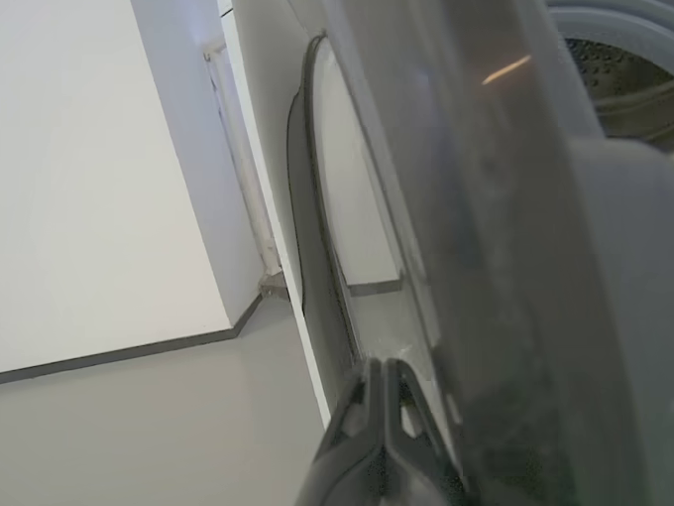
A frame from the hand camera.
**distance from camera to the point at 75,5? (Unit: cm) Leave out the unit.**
129

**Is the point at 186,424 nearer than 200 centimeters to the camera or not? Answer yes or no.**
yes

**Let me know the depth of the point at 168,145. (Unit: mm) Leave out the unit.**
1399

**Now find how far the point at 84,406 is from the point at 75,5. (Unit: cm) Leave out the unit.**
104

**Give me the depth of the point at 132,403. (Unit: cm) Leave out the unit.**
124

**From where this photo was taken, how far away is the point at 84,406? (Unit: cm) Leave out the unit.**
129

